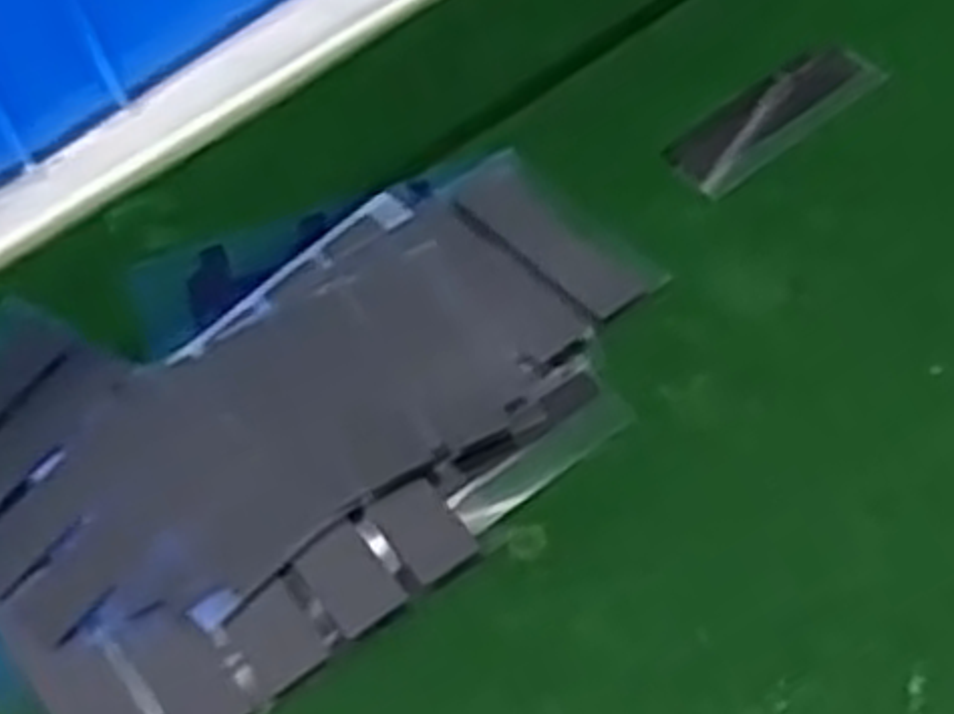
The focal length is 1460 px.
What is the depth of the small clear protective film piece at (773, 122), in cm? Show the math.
Edges: (683, 178), (857, 53)
Physical span ≈ 4.5 cm
Apparent span = √((857 − 683)² + (178 − 53)²) = 214 px
Distance = focal length × physical span / apparent span = 1460 × 4.5 / 214 = 30.7 cm
